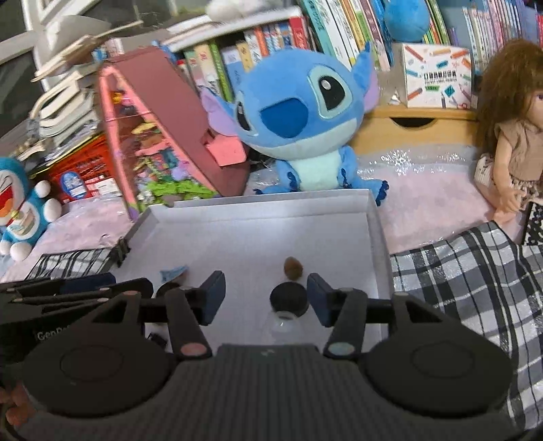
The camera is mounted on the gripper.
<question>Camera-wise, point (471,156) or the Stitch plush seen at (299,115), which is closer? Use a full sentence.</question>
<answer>Of point (471,156) and the Stitch plush seen at (299,115), the one in front from the camera's view is the Stitch plush seen at (299,115).</answer>
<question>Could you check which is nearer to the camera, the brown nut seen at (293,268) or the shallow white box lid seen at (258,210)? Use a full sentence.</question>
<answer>In the comparison between the brown nut seen at (293,268) and the shallow white box lid seen at (258,210), the closer to the camera is the brown nut.</answer>
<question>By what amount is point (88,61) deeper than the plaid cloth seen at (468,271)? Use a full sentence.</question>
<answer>The difference in camera distance, point (88,61) minus the plaid cloth seen at (468,271), is 13.4 cm.</answer>
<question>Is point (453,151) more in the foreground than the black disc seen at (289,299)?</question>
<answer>no</answer>
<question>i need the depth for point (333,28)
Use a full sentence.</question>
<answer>The estimated depth of point (333,28) from the camera is 29.5 cm.</answer>
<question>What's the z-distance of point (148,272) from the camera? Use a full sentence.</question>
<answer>The range from the camera to point (148,272) is 27.3 cm.</answer>
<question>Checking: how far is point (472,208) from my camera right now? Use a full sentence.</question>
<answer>Measured from the camera, point (472,208) is 24.2 cm away.</answer>
